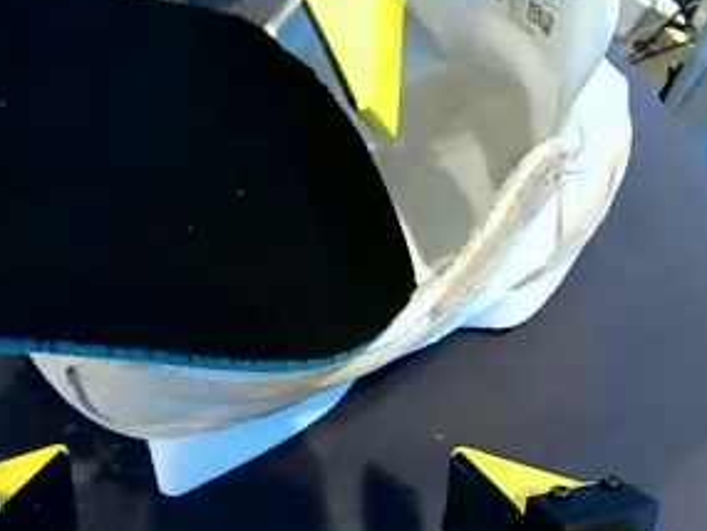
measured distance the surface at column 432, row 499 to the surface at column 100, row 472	122 mm
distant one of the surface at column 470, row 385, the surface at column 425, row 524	the surface at column 470, row 385
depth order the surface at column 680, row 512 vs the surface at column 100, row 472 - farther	the surface at column 680, row 512
